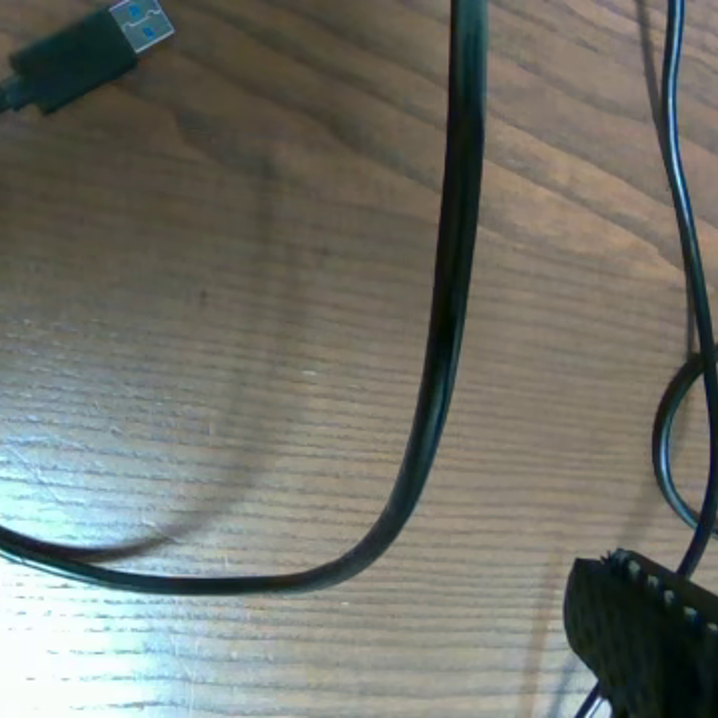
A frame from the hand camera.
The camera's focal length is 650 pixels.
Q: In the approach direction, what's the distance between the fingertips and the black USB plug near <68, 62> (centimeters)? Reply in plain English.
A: Looking down the gripper's axis, the fingertips are behind the black USB plug near <68, 62> by 10.3 centimeters.
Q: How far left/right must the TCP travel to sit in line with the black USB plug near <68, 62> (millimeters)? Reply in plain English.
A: Relative to the jaws, the side-to-side position of the black USB plug near <68, 62> is 51 millimeters left.
